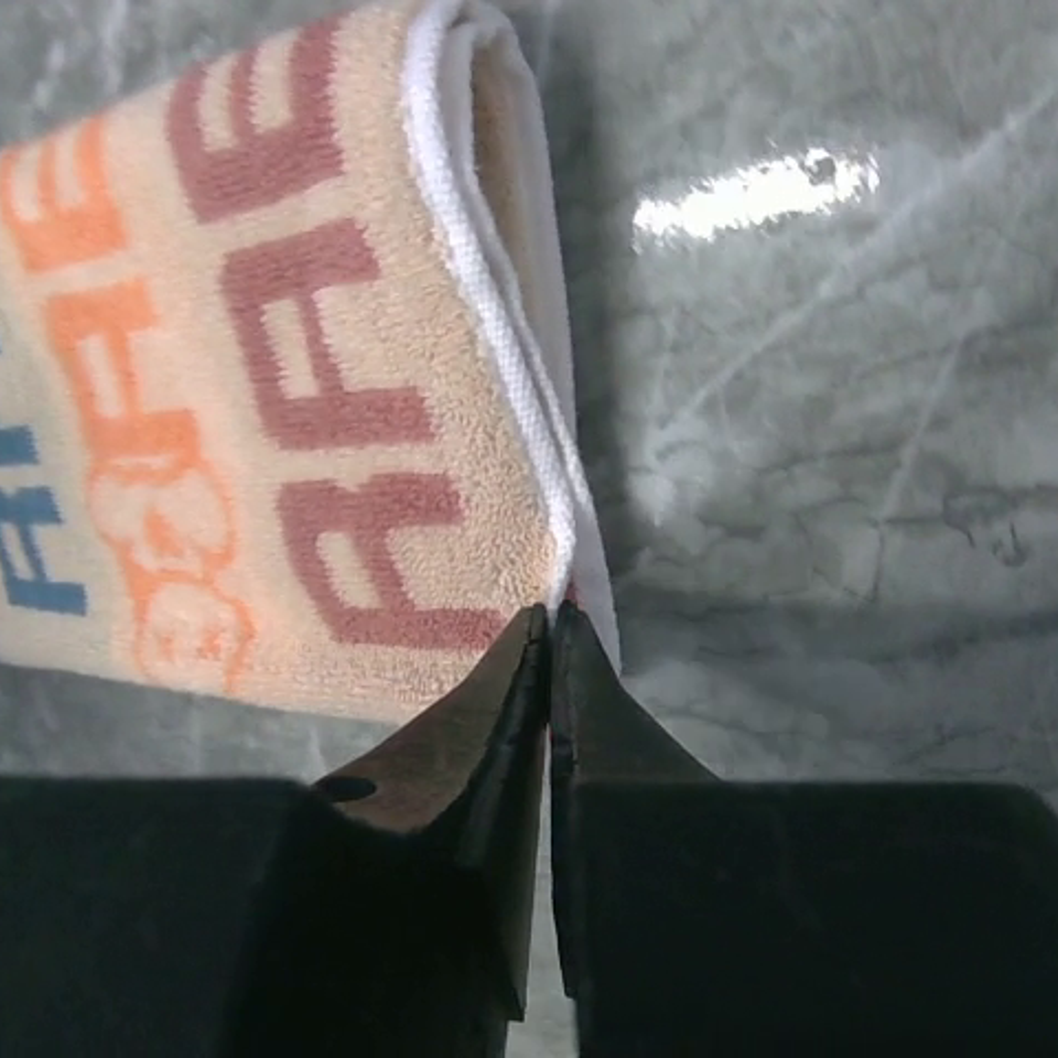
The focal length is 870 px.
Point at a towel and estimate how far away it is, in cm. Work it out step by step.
Pixel: (221, 417)
Endpoints: (165, 88), (253, 701)
Span in pixels = sqrt((253 - 165)^2 + (701 - 88)^2) = 619 px
Real span: about 11.9 cm
Depth = focal length * real span / span in pixels = 870 * 11.9 / 619 = 16.7 cm
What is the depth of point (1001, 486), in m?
0.12
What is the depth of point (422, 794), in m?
0.07
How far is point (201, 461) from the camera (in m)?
0.17
